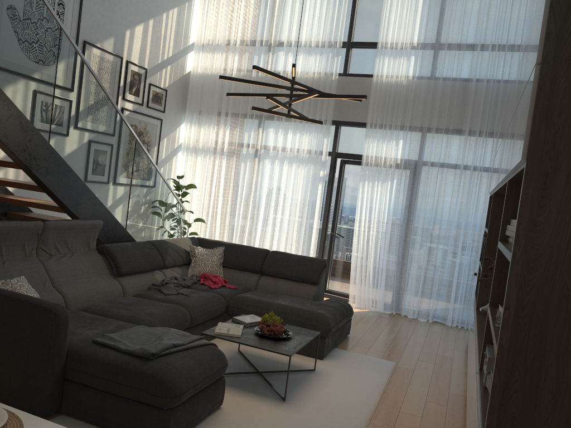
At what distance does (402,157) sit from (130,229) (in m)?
3.48

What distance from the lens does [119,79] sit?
6.15 metres

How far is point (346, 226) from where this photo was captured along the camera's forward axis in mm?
7129

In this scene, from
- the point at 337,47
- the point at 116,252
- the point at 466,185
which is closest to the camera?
the point at 116,252

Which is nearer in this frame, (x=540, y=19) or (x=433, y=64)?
(x=540, y=19)

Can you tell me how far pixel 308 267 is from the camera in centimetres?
516

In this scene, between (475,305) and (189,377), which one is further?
(475,305)

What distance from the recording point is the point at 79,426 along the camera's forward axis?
2737 mm

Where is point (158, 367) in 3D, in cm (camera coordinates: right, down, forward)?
(-69, 83, 267)

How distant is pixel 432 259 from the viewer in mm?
6236

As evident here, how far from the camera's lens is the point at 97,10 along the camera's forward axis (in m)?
5.69

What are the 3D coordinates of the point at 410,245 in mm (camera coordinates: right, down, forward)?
(1599, 404, 6344)

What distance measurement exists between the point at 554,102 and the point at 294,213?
5.10 m

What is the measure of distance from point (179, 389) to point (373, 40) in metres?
5.64

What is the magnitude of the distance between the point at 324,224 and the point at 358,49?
2.49 meters

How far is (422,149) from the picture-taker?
628 cm

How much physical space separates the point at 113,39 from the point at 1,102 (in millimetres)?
2912

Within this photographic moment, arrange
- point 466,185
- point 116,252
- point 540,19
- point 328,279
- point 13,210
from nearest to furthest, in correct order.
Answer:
point 540,19 → point 116,252 → point 13,210 → point 466,185 → point 328,279

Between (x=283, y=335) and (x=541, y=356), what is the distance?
211 centimetres

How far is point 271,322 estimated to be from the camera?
378 cm

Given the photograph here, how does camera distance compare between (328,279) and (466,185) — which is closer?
(466,185)

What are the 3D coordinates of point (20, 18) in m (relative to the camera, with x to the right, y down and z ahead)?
(-1.88, -1.39, 3.50)

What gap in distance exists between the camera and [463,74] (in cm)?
628
